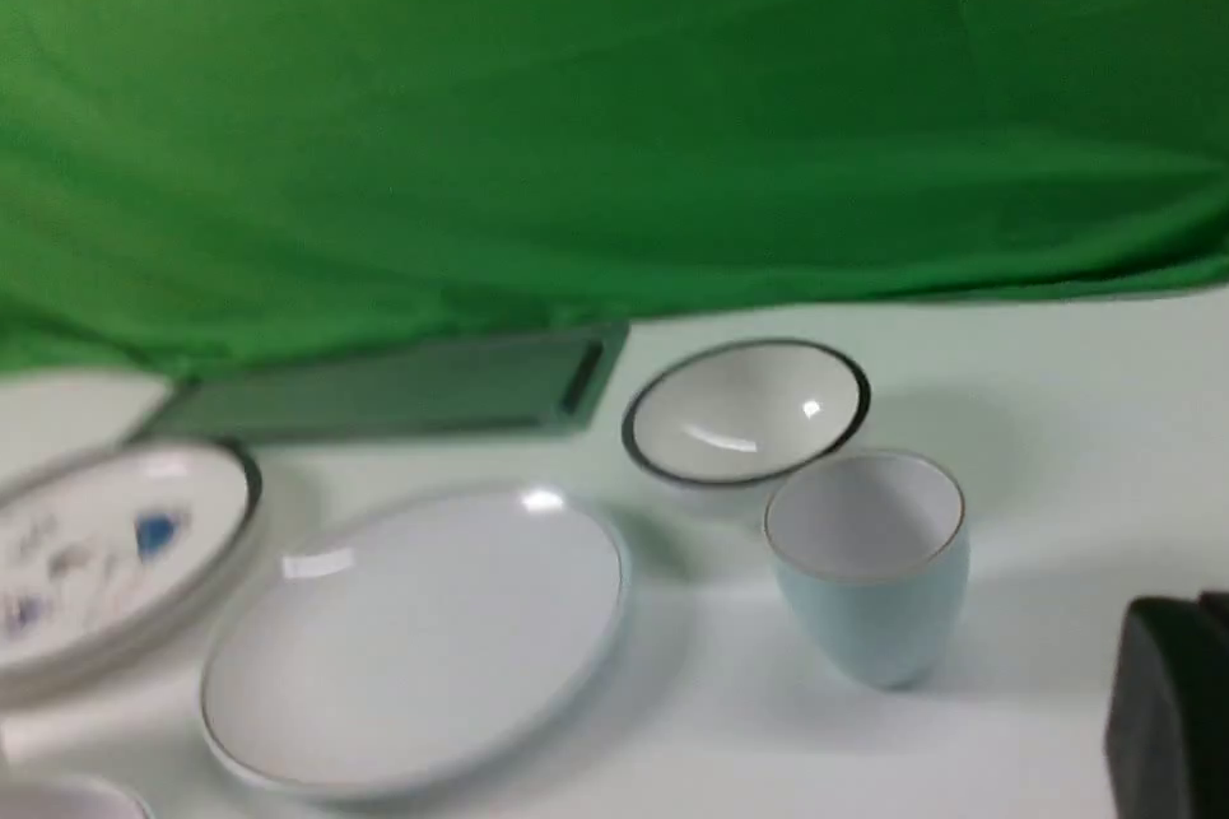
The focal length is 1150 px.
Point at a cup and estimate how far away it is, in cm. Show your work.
Pixel: (864, 515)
Edges: (858, 452), (879, 686)
Size in pixels = sqrt((879 - 858)^2 + (686 - 452)^2) = 235 px
Actual size: about 8.7 cm
Distance from the camera = focal length * actual size / size in pixels = 1150 * 8.7 / 235 = 42.6 cm
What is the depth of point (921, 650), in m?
0.419
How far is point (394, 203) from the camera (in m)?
0.687
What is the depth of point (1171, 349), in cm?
57.7
